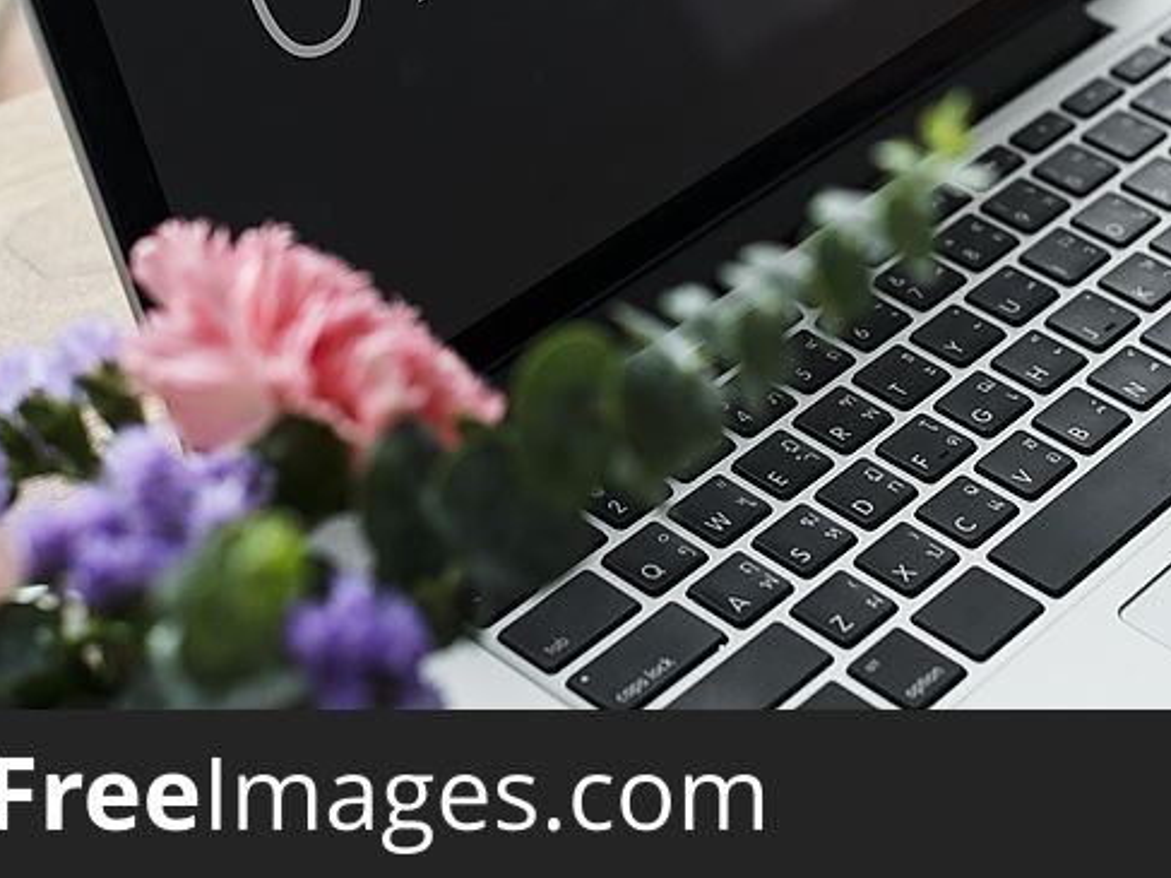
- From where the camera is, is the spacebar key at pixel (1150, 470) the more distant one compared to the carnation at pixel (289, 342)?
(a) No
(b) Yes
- (b) Yes
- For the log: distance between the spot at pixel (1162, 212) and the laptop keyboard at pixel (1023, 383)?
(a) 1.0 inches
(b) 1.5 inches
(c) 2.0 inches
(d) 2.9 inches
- (d) 2.9 inches
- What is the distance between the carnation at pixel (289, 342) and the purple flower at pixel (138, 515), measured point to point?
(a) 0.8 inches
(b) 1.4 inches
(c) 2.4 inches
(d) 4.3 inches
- (b) 1.4 inches
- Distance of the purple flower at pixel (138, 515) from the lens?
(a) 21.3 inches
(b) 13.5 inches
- (a) 21.3 inches
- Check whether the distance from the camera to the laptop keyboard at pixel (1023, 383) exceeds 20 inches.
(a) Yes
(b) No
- (a) Yes
